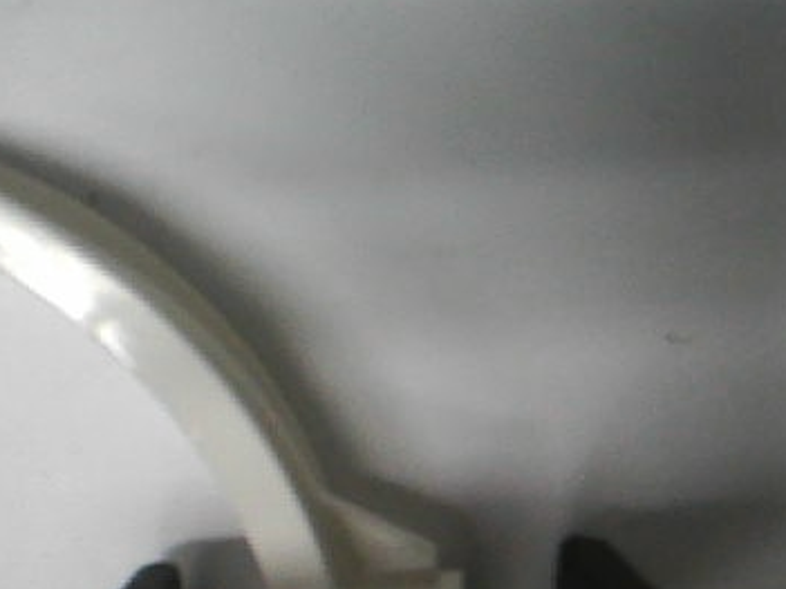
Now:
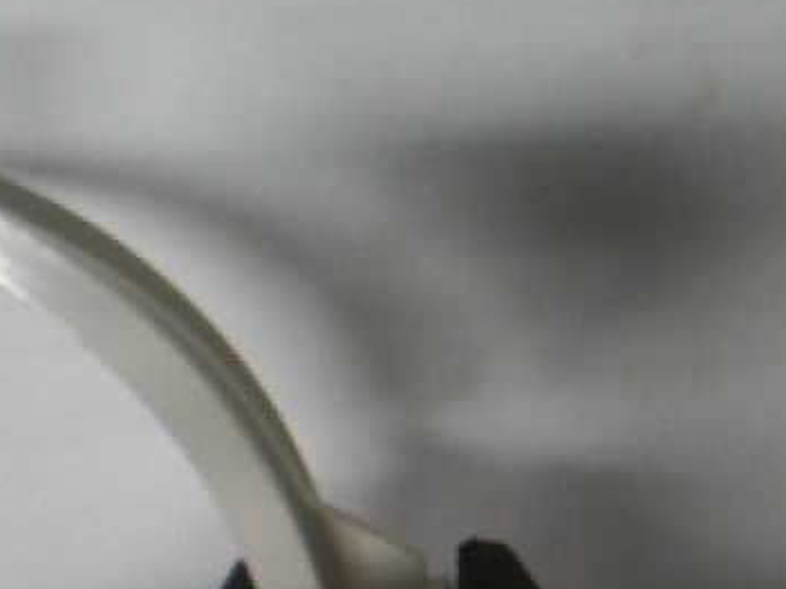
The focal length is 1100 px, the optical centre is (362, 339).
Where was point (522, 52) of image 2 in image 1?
out of view
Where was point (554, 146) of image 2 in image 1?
out of view
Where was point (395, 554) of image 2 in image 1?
moved
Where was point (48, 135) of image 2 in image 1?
out of view
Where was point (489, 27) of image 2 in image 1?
out of view
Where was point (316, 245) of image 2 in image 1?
out of view
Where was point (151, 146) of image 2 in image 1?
out of view
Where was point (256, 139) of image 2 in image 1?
out of view
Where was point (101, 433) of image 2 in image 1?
out of view
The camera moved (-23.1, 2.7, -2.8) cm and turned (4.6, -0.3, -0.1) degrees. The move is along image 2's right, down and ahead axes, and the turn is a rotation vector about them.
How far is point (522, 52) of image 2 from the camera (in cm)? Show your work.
In image 1: out of view, so can't triangulate
Depth ~ 15.3 cm
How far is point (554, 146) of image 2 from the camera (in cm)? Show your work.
In image 1: out of view, so can't triangulate
Depth ~ 15.4 cm
